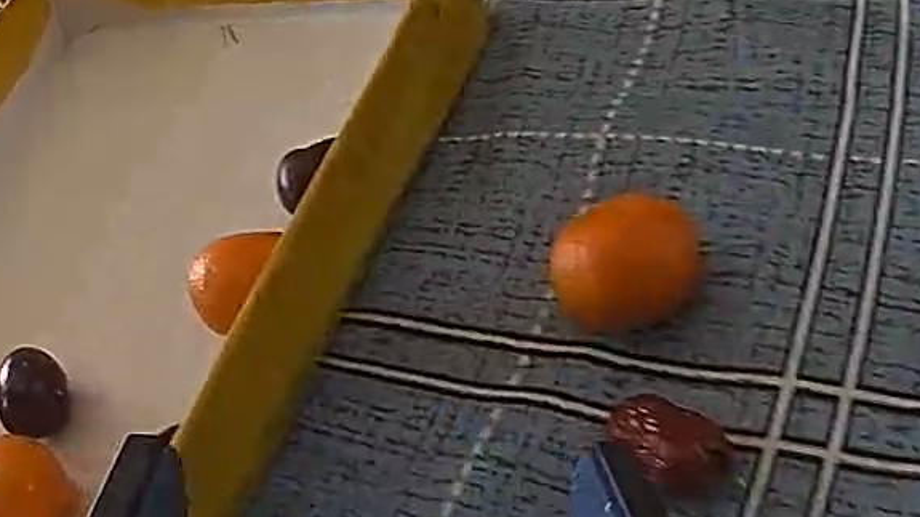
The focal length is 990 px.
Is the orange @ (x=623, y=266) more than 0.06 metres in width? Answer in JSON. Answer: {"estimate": false}
